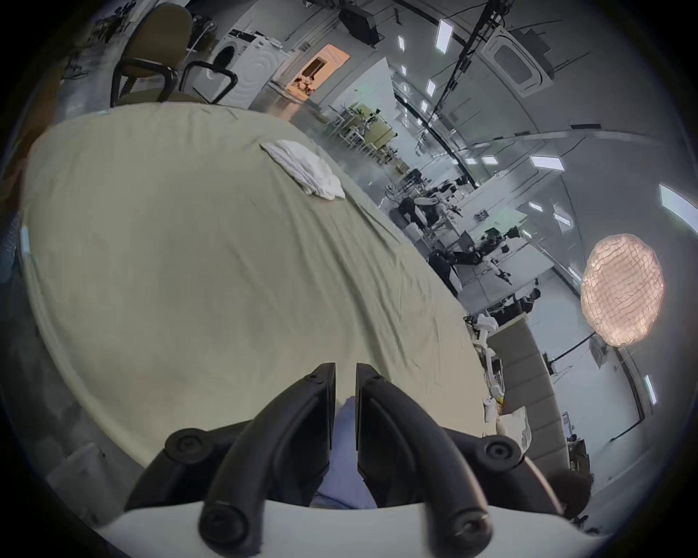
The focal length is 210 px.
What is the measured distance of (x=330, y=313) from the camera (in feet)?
1.108

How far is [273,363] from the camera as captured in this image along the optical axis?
8.72 inches

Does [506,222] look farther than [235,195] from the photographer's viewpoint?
Yes

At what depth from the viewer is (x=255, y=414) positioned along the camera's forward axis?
0.560ft

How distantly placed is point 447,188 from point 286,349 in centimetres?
420.7

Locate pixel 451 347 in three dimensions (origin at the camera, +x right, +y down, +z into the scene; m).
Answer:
(0.386, 0.257, 0.691)

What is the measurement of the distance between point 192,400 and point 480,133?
30.012ft

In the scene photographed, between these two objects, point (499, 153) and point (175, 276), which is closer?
point (175, 276)

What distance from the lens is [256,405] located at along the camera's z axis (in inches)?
7.03

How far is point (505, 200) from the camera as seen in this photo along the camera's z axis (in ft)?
15.501

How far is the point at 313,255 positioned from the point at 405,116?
25.178ft

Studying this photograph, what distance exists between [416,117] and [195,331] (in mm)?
8048

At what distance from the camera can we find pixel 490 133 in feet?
17.113

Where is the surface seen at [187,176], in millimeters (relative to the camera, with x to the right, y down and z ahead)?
(-277, -176, 251)

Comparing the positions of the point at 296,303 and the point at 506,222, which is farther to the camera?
the point at 506,222

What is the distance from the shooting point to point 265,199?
1.230 feet

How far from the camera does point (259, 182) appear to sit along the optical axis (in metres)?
0.392

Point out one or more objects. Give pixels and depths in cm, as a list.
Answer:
- white cloth (305,171): 53.0 cm
